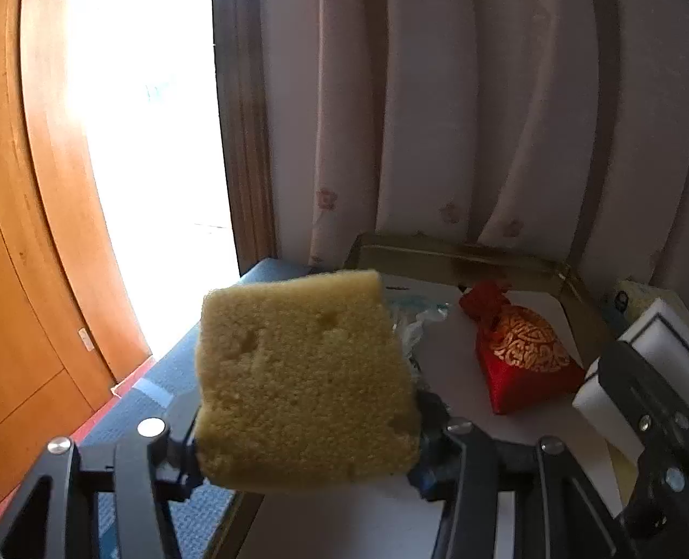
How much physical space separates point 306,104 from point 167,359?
0.240 metres

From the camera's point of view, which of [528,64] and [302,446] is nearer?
[302,446]

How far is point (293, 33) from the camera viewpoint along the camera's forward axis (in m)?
0.232

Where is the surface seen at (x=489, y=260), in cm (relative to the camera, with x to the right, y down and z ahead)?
(12.0, -1.5, 25.5)

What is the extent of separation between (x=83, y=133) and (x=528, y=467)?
3.618 feet

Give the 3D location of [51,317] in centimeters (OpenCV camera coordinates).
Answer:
(-81.1, 11.0, 65.0)

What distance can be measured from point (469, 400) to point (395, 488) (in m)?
0.071

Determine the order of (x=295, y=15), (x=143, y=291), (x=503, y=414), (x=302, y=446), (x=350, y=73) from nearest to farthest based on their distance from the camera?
(x=302, y=446) < (x=503, y=414) < (x=350, y=73) < (x=295, y=15) < (x=143, y=291)

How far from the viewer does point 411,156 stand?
8.93 inches

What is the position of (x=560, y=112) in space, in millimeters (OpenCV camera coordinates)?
(150, -110, 168)

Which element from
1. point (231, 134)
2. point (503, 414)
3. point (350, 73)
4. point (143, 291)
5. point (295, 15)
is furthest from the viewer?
point (143, 291)

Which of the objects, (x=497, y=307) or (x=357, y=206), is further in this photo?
(x=357, y=206)

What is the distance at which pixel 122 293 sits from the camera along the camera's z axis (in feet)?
3.052

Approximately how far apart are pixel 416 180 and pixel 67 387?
1.083 m

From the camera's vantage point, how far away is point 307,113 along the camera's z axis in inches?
10.60

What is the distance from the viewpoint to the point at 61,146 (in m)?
0.607

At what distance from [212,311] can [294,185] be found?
248 mm

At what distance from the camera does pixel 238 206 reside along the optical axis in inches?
14.05

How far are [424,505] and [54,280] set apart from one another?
0.995 m

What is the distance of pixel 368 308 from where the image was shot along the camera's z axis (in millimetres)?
95

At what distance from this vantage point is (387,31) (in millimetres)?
176

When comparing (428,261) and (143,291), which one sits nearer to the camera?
(428,261)

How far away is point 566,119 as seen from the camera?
17.0 cm
